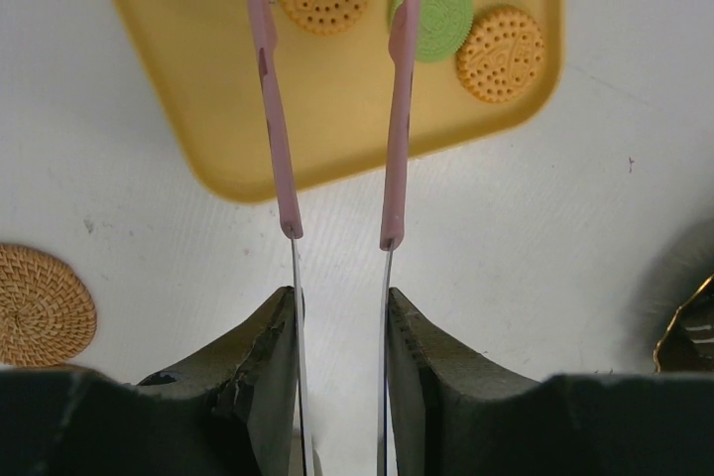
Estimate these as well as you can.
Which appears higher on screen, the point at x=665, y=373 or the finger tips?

The finger tips

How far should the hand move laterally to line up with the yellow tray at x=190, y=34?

Left 8.1cm

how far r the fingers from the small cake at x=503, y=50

17.7cm

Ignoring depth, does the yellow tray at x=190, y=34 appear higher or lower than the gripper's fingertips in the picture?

Higher

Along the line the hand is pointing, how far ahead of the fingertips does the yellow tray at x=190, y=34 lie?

14.4cm

